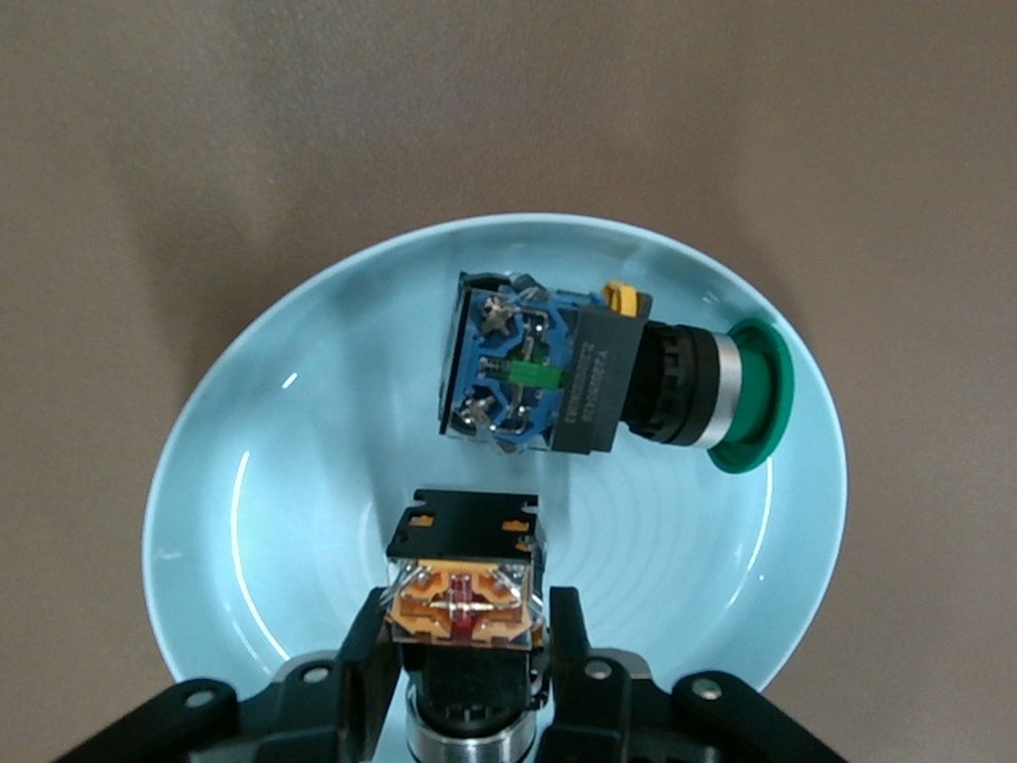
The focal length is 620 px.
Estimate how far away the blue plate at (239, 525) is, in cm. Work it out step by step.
True span ≈ 16.9 cm
Edge pixels: (160, 455), (843, 450)
Span in the image = sqrt((843 - 160)^2 + (455 - 450)^2) = 683 px
Depth = focal length * true span / span in the image = 620 * 16.9 / 683 = 15.3 cm
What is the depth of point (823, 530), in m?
0.178
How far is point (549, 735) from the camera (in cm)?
9.0
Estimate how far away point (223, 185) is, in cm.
13.8
